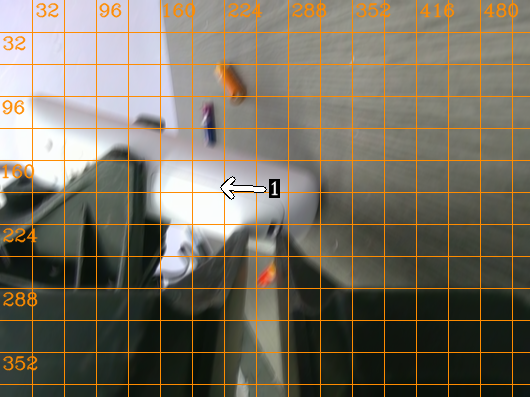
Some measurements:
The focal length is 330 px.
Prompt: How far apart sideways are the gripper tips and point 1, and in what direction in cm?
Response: left by 1.6 centimetres

